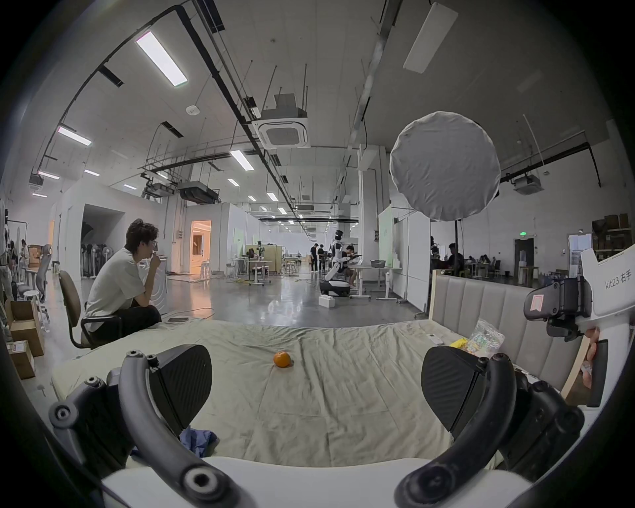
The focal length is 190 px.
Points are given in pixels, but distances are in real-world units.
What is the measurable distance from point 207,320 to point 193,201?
6935 mm

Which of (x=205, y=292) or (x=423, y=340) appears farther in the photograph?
(x=205, y=292)

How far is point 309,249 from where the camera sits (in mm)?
7492

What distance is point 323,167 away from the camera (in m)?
7.57

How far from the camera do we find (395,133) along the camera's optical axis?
4.98m

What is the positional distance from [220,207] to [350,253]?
17.749 ft

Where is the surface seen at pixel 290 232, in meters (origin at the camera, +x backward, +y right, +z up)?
(-7.558, -1.114, 0.929)

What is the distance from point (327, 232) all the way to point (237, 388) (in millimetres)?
7000

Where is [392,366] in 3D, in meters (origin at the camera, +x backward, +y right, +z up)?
(-0.691, 0.328, -0.489)

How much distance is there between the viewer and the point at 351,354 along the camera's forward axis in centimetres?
83.1

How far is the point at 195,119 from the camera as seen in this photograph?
405.6cm

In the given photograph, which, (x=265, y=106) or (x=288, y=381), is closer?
(x=288, y=381)

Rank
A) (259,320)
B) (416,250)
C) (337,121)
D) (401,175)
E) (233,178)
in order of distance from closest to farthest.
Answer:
(401,175) < (259,320) < (416,250) < (337,121) < (233,178)

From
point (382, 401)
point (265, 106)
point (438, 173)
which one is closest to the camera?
point (382, 401)

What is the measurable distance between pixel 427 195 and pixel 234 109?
351.9 centimetres

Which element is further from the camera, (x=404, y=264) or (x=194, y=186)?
(x=194, y=186)

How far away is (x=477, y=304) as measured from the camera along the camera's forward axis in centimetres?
76.4

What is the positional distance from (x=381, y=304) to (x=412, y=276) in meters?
0.82

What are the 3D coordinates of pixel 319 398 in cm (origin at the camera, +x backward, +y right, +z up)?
(-51.2, 0.6, -48.2)

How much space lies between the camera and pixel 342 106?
4.24 metres

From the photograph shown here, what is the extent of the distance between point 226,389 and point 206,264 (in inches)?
264.47

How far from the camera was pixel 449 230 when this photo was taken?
6141 mm

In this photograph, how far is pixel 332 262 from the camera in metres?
4.42
